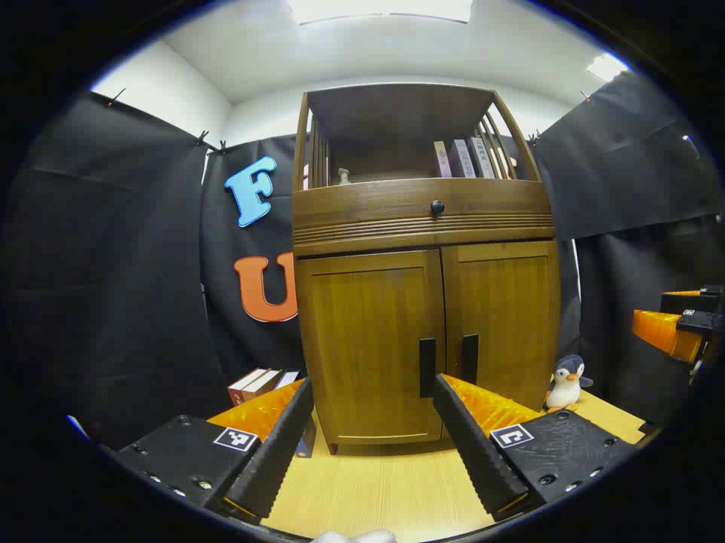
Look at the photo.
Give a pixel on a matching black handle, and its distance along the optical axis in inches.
(427,367), 15.7 inches
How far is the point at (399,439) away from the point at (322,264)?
Best guess: 18.9 inches.
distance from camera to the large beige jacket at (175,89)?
This photo doesn't show any large beige jacket.
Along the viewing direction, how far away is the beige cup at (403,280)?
I don't see a beige cup.
